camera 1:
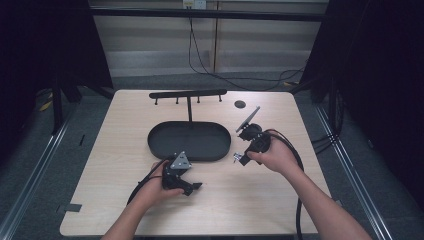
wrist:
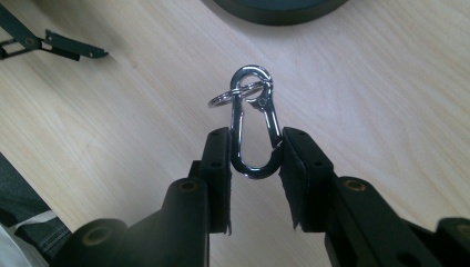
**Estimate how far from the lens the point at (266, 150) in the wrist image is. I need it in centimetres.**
19.1 cm

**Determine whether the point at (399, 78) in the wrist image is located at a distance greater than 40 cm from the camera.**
no

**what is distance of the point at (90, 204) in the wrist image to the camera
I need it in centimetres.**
21.5 cm

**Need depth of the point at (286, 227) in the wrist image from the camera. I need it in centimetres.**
19.3 cm

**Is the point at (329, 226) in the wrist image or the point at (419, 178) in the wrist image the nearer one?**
the point at (329, 226) in the wrist image

